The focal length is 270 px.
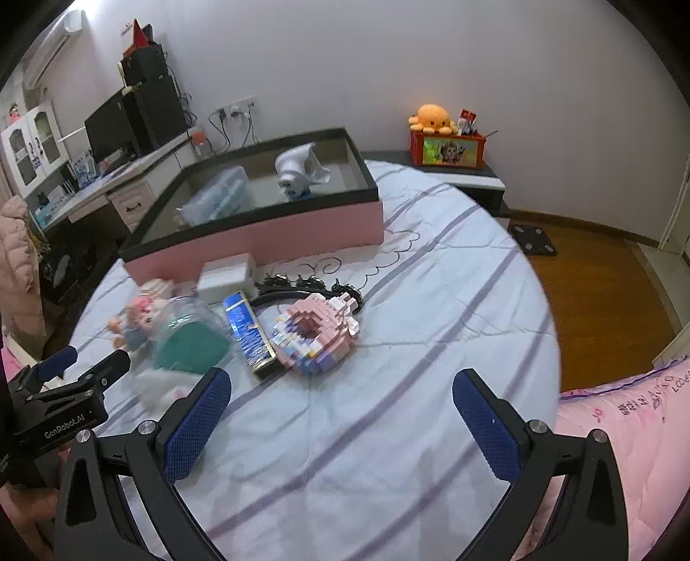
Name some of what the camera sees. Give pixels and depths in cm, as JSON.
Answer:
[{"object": "bed", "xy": [388, 432], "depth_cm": 13.8}]

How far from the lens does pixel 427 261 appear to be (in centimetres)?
22.2

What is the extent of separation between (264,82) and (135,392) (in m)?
1.372

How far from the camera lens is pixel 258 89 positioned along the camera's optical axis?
0.970 metres

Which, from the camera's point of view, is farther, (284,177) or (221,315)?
(284,177)

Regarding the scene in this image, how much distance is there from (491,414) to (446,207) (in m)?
0.254

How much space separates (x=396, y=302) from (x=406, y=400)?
76mm

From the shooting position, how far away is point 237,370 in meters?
0.178

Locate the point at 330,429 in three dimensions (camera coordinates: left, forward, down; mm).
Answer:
(5, 144, 79)

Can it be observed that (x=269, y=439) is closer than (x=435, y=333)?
Yes

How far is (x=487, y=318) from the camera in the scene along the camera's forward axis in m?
0.177

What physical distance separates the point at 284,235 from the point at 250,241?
0.105ft

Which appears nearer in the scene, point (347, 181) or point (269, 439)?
point (269, 439)

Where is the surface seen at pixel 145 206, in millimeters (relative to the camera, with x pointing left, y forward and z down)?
(875, 909, -401)

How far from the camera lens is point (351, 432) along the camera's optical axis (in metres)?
0.141

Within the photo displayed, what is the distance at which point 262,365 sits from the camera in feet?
0.545

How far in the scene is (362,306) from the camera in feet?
0.659

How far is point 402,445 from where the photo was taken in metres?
0.131
